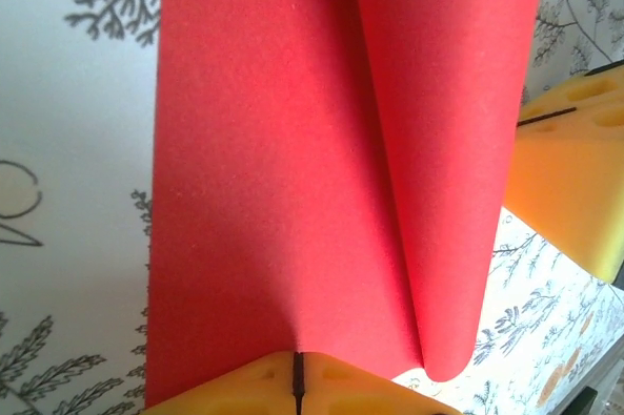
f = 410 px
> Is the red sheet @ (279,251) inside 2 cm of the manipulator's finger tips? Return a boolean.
False
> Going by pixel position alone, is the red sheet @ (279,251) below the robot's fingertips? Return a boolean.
False
